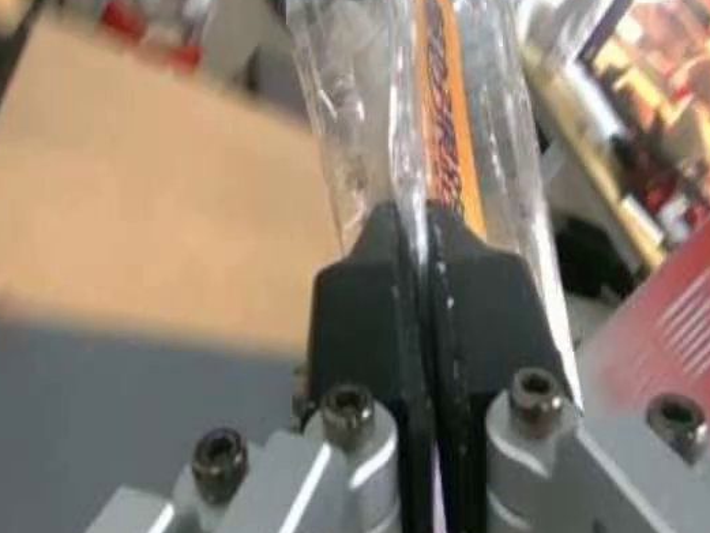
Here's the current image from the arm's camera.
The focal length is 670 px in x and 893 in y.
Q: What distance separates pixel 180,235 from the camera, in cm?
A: Approx. 50.4 centimeters.
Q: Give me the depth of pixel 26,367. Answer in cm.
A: Approx. 36.2 centimeters.
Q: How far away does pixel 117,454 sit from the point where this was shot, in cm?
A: Approx. 36.8 centimeters.
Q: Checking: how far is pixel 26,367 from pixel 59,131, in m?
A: Approx. 0.170 meters.
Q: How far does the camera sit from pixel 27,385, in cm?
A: Approx. 35.8 centimeters.
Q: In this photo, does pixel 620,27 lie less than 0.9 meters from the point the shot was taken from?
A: No.
